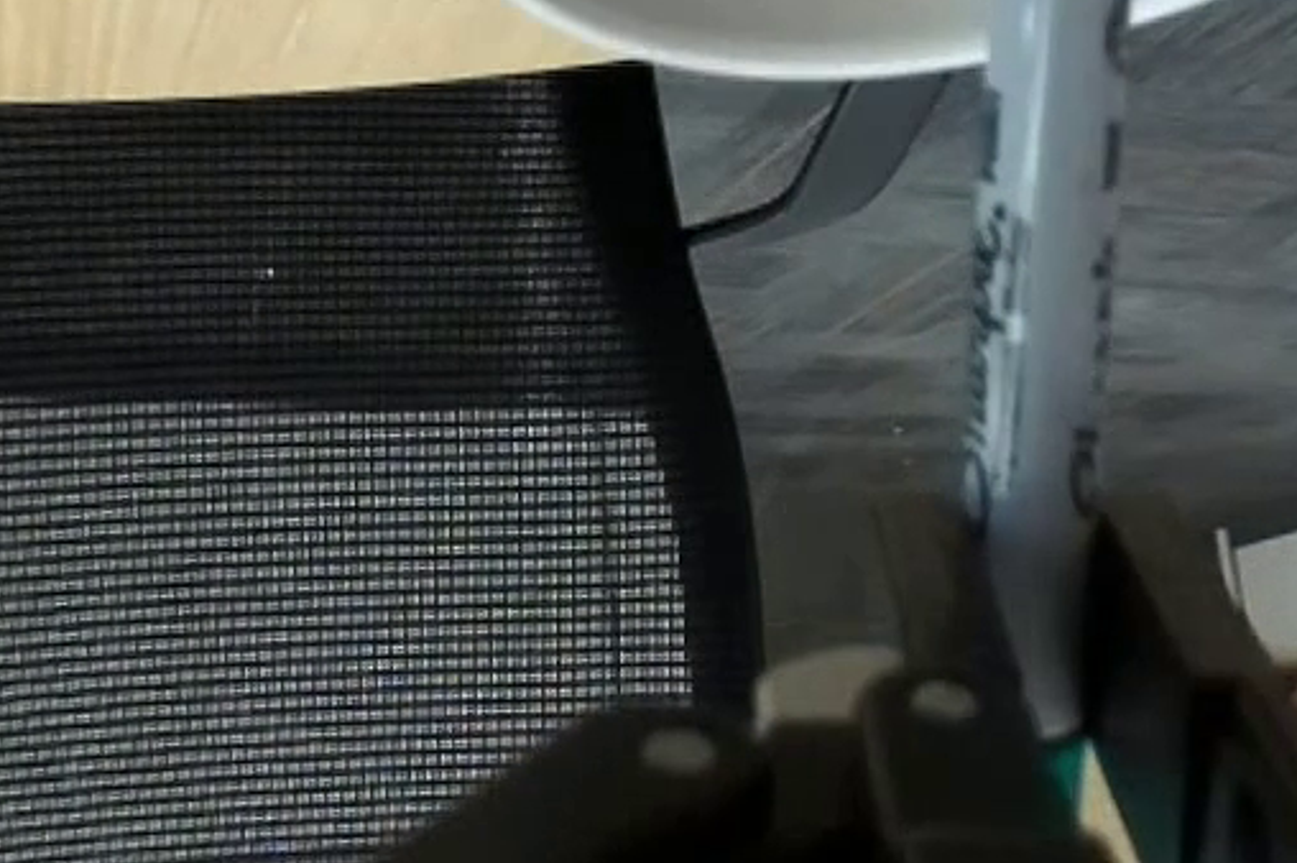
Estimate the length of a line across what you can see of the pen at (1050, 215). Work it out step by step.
True span ≈ 1.2 cm
Opposite edges: (976, 211), (1116, 219)
Span in pixels = √((1116 − 976)² + (219 − 211)²) = 140 px
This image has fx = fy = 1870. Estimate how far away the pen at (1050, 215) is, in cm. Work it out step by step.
Depth = focal length × true span / span in pixels = 1870 × 1.2 / 140 = 16.0 cm
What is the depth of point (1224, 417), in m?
4.338
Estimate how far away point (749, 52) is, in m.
0.199
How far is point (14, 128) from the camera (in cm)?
82.8
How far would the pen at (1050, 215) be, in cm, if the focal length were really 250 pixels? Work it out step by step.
Depth = focal length × true span / span in pixels = 250 × 1.2 / 140 = 2.1 cm
